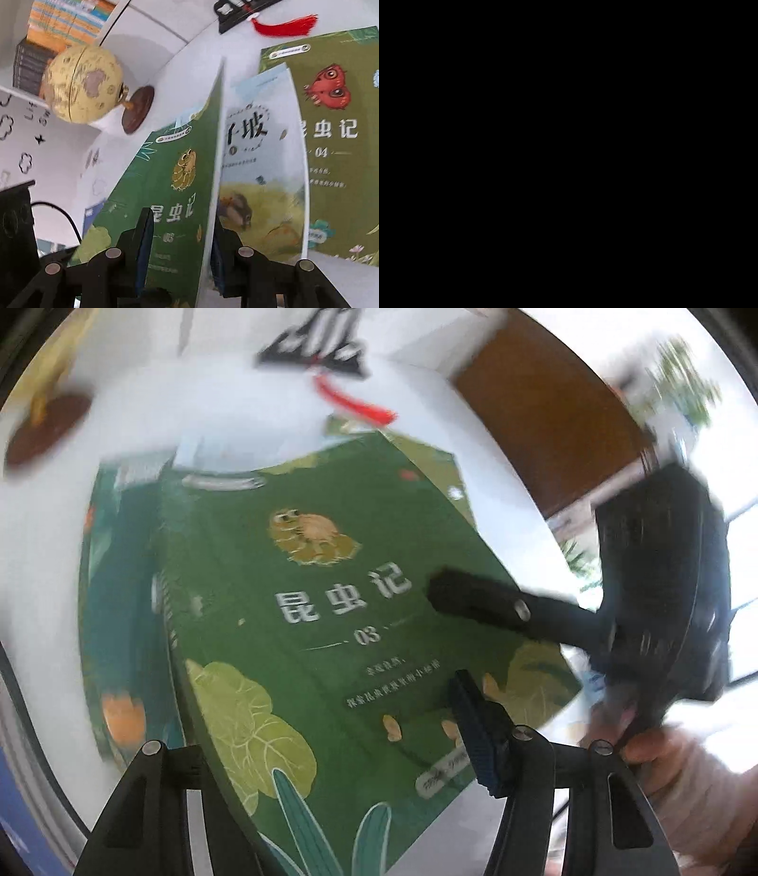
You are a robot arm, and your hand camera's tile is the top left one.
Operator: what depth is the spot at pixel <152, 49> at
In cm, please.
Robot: It's about 44.2 centimetres away.
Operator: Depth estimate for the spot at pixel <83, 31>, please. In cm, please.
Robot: Depth: 41.0 centimetres.
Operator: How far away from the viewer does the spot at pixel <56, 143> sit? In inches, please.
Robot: Looks like 59.4 inches.
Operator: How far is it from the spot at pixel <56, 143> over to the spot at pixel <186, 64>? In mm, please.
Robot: Looks like 1607 millimetres.
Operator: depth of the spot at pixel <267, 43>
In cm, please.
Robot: Looks like 23.6 centimetres.
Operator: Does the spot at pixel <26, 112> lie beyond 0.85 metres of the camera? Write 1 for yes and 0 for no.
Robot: 1
